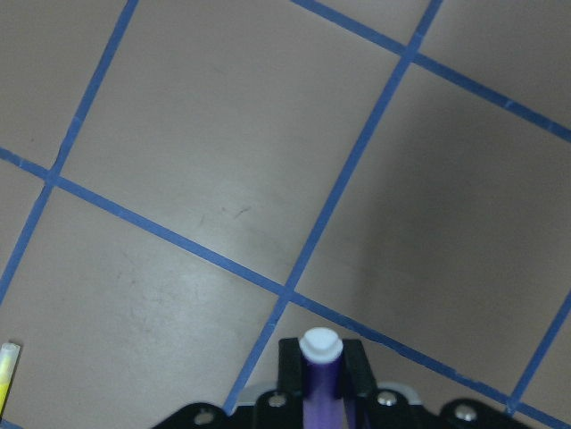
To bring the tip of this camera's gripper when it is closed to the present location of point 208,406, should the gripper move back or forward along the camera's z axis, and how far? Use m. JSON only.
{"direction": "back", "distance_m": 0.051}

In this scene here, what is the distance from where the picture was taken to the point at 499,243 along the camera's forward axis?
37.8 cm

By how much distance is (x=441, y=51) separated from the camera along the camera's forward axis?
0.367m

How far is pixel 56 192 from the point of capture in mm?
384

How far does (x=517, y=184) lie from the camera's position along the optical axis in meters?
0.374

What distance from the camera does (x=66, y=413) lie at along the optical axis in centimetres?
39.9

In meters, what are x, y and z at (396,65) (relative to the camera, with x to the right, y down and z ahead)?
(0.097, -0.134, 0.369)

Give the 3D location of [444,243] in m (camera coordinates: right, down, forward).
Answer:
(0.144, 0.025, 0.380)

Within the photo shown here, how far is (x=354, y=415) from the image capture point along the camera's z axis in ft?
0.363

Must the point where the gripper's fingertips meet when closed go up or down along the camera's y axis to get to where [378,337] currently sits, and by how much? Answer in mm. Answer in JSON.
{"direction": "down", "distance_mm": 56}

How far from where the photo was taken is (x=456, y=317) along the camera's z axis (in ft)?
1.262

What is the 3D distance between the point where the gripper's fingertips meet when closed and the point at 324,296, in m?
0.227

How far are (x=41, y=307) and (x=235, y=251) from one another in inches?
7.61

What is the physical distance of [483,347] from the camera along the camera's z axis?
386 millimetres

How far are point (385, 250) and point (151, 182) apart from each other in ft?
0.739

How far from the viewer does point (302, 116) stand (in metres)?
0.374

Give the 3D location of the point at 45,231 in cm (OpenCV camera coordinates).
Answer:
(-22.6, 1.4, 38.7)

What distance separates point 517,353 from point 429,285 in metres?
0.105

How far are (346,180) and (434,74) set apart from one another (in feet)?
0.397

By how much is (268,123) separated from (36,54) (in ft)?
0.724

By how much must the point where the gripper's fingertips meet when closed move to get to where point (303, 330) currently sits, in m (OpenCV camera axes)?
(0.002, 0.050, 0.228)

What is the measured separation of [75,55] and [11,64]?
0.061 m
